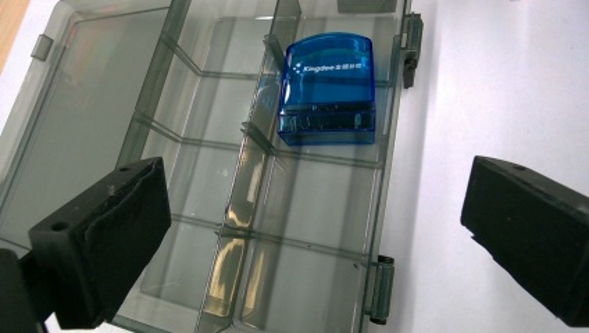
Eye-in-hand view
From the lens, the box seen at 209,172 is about 18.4 cm away.
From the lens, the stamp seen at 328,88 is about 15.7 cm away.
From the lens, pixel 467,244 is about 14.3 cm away.
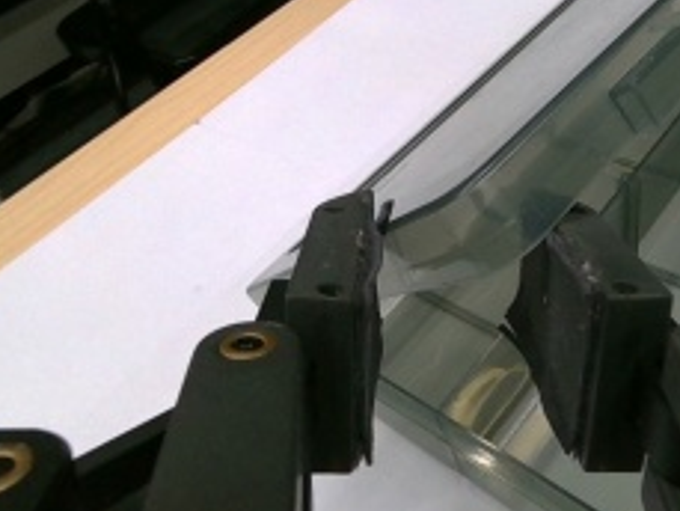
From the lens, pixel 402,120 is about 31.8 cm away.
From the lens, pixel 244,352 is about 7.4 cm away.
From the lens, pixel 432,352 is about 21.9 cm away.
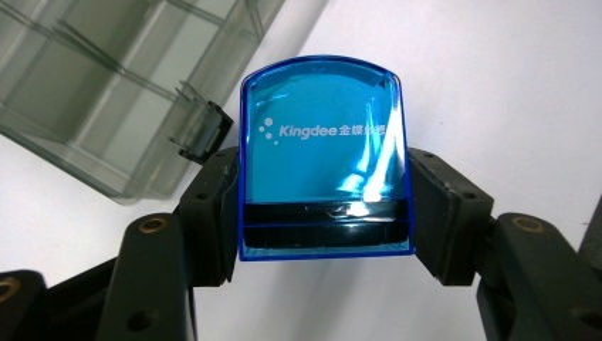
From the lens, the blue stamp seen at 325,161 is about 8.3 cm away.
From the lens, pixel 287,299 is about 14.5 cm away.
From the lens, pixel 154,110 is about 16.2 cm away.
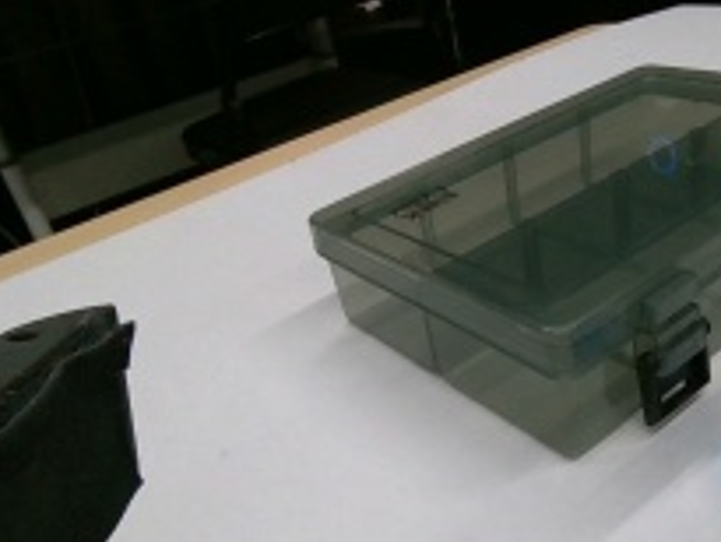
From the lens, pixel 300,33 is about 180.0 cm away.
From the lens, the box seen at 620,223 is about 29.2 cm away.
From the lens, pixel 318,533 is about 21.3 cm away.
